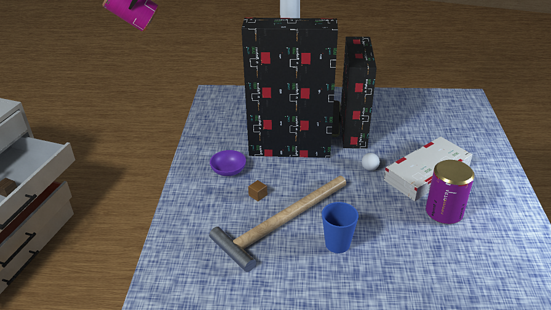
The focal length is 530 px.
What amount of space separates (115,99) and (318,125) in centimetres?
195.9

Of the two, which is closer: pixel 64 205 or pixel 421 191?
pixel 421 191

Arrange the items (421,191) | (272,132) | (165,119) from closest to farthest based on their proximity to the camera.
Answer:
(421,191) → (272,132) → (165,119)

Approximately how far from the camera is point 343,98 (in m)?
1.264

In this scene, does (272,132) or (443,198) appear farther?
(272,132)

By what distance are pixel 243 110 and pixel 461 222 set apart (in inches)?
24.27

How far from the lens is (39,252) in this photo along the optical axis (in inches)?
74.81

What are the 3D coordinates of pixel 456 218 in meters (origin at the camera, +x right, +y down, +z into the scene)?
(0.353, 0.123, 1.023)

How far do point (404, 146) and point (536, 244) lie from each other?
1.198 feet

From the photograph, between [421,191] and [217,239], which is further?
[421,191]

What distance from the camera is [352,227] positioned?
936mm

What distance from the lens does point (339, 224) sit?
39.34 inches

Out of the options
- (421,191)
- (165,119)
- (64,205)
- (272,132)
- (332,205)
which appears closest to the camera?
(332,205)

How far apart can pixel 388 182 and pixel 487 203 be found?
0.672 feet

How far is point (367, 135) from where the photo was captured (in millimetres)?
1212

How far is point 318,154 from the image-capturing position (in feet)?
3.955

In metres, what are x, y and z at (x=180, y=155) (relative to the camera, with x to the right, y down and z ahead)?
(-0.222, 0.002, 1.225)

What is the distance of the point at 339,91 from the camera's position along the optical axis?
144.6cm

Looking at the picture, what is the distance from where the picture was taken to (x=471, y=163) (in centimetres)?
118.5

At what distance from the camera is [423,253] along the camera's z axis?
97.7 centimetres

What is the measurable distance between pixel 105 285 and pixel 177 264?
1012 millimetres

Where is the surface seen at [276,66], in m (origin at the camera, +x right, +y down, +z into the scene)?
(0.002, -0.181, 1.074)

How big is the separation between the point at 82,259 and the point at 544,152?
205.0cm
